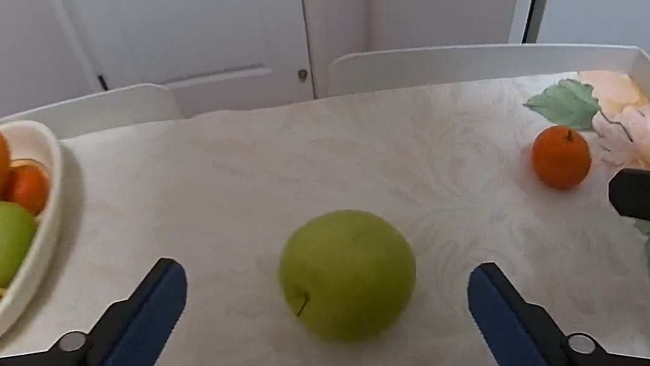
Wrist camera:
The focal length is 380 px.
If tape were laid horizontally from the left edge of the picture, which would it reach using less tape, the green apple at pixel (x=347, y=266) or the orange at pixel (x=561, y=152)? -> the green apple
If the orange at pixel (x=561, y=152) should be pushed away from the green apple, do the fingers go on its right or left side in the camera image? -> left
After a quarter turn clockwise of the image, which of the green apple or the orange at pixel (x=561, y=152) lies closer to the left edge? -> the green apple
